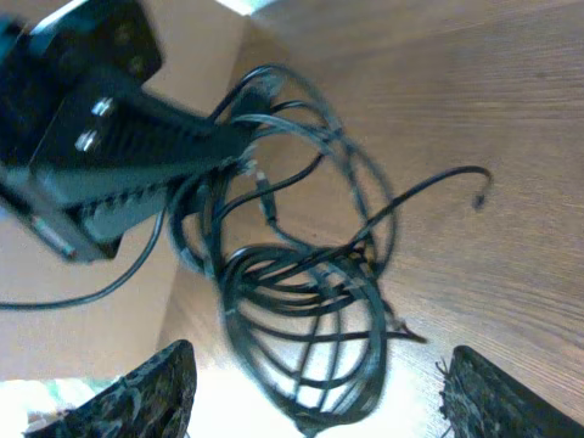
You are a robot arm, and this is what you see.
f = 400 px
I want to know how far the point at (451, 200) is from the camera. (in centimetres) Number only.
36.3

Depth reading at the point at (397, 231) in centimetres? Number only.
40.9

Give the 3D distance separating the point at (497, 396) and the point at (466, 335). (in centimetres) Number only.
29.0

